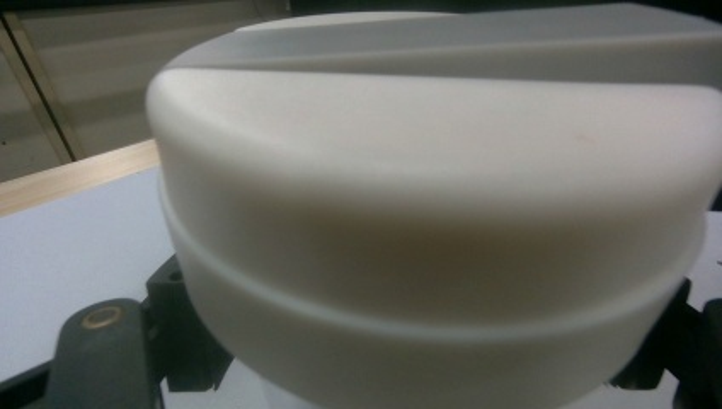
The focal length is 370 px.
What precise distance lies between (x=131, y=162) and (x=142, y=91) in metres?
1.085

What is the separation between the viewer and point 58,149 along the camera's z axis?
111.4cm

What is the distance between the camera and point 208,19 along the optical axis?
124.5 centimetres

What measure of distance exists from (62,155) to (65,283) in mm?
1251

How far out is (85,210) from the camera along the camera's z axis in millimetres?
218

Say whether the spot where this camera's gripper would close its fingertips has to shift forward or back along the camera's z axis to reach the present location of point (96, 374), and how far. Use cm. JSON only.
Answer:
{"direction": "back", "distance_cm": 6.2}

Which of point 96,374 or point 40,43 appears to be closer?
point 96,374

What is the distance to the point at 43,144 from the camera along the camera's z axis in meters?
1.086

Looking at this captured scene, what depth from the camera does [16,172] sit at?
105.9cm

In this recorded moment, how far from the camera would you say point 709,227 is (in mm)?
210

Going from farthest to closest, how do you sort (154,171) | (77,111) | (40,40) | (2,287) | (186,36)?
(186,36) → (77,111) → (40,40) → (154,171) → (2,287)

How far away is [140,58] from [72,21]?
0.182 m

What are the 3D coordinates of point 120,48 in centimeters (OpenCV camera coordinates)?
(-73.5, -47.6, 111.7)

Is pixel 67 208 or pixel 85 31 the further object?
pixel 85 31

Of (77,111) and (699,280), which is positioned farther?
(77,111)

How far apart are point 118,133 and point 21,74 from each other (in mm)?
275

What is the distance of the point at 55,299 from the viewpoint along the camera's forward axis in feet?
0.535

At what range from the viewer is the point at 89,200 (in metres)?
0.227

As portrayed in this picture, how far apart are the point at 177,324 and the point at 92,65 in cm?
134.5

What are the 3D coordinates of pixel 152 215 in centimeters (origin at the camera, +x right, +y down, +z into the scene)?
(-12.2, 0.6, 21.5)

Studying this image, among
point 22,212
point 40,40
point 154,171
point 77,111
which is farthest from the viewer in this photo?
point 77,111

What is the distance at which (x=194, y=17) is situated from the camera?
121.3 centimetres

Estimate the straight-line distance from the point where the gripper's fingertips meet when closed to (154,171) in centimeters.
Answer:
21.3

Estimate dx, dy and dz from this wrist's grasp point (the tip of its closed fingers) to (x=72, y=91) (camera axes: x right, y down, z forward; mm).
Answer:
(-862, -343, 967)

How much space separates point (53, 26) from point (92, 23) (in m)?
0.092

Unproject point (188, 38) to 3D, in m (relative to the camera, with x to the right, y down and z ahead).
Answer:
(-0.578, -0.556, 1.226)

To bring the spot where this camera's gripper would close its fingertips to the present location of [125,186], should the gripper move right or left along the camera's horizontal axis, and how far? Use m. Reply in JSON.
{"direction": "left", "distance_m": 0.164}
